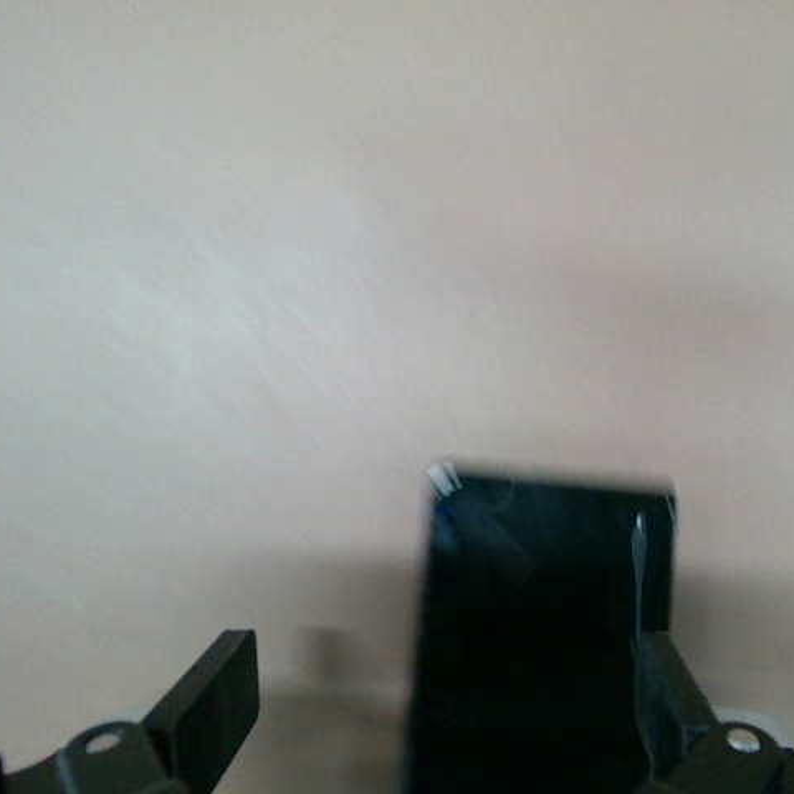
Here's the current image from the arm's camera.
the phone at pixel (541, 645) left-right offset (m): right by 0.023
